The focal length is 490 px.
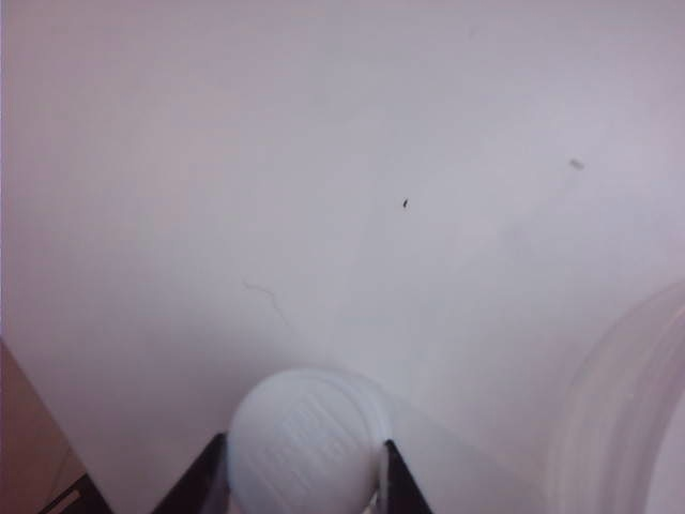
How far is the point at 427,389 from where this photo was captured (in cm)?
16.5

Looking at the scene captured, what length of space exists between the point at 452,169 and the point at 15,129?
0.202m

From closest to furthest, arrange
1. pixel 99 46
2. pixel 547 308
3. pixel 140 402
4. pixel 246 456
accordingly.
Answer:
pixel 246 456 < pixel 547 308 < pixel 140 402 < pixel 99 46

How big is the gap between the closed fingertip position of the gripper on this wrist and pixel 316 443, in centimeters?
0.3

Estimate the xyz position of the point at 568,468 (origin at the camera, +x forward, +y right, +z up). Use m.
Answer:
(0.151, 0.068, -0.066)

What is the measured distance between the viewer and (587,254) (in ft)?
0.541

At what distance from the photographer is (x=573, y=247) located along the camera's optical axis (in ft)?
0.545

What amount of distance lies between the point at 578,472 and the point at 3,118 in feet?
0.923

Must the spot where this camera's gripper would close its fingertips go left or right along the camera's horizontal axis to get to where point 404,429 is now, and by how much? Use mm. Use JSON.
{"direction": "right", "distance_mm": 28}

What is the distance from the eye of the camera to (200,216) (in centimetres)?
19.9

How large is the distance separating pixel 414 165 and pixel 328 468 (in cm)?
12.1

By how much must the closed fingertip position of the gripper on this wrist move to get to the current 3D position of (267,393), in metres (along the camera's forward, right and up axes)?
(0.003, -0.008, 0.009)

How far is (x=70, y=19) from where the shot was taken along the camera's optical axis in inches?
9.35

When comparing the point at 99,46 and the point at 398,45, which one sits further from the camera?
the point at 99,46

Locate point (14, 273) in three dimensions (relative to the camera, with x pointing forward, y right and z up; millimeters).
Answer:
(210, -144, -8)

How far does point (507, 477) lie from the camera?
0.507ft

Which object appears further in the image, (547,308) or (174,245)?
(174,245)

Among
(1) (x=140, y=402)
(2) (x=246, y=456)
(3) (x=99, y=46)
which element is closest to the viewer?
(2) (x=246, y=456)

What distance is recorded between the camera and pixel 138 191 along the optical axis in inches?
8.16

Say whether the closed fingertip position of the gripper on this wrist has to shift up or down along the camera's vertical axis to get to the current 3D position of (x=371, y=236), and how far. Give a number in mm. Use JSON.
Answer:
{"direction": "up", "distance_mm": 44}

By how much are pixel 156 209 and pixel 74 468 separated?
10.5 cm

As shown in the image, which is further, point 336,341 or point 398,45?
point 398,45

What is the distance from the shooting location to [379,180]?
0.611 feet

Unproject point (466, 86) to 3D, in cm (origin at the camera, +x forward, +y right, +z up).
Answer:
(18.8, 4.5, 6.5)

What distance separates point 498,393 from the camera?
16.0cm

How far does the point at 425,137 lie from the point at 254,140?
0.230 feet

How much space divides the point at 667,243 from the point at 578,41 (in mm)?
82
